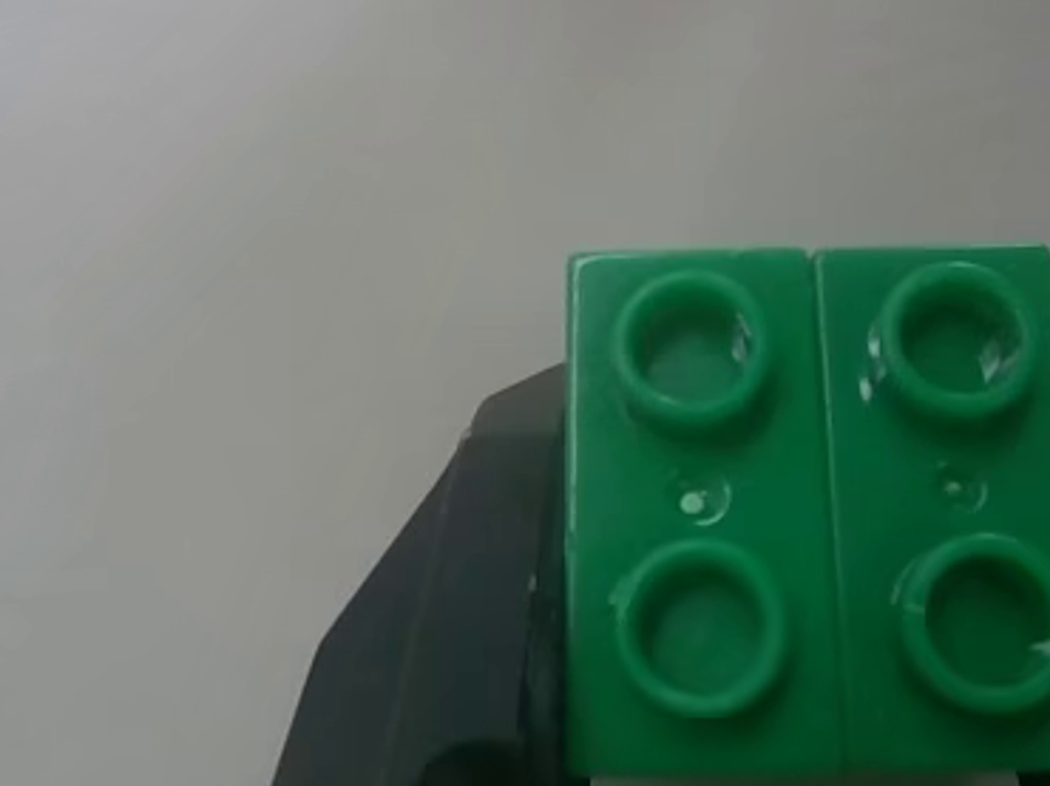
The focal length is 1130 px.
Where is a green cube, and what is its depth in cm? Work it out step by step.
Location: (699, 566)
Opposite edges: (697, 254), (705, 773)
Size in pixels = √((705 − 697)² + (773 − 254)²) = 519 px
Physical size ≈ 3.3 cm
Distance from the camera = focal length × physical size ÷ size in pixels = 1130 × 3.3 ÷ 519 = 7.2 cm
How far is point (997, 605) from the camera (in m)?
0.069
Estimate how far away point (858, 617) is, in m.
0.070
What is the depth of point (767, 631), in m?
0.067
